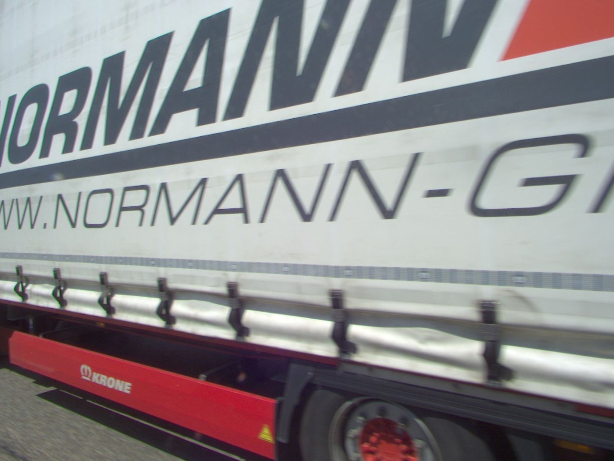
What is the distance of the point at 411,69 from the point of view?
1338mm

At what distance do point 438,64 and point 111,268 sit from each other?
2188 millimetres

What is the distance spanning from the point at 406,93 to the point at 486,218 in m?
0.50

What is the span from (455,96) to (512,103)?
171mm

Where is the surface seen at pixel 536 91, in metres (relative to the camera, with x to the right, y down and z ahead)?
(0.69, -0.40, 1.19)

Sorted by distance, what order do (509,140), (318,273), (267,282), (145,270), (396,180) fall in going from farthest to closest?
(145,270) → (267,282) → (318,273) → (396,180) → (509,140)

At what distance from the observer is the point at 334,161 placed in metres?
1.70

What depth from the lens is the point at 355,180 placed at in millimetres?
1660

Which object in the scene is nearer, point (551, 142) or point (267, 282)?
point (551, 142)

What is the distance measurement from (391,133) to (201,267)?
121 centimetres

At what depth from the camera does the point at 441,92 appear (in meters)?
1.30

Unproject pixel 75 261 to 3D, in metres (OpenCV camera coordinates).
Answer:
(-1.65, 0.21, 2.78)

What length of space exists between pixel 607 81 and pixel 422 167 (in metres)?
0.59

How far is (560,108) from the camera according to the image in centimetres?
114

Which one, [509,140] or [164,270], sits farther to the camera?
[164,270]

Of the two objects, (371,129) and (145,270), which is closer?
(371,129)

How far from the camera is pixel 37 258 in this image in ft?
10.2

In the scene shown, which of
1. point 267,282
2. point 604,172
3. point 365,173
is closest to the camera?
point 604,172

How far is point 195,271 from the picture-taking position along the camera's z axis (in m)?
2.10

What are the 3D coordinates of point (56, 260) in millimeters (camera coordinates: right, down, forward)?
(-1895, 220, 2937)

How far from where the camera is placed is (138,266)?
2325 millimetres

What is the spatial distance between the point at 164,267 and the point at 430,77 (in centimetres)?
163

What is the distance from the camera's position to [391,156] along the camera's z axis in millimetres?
1472
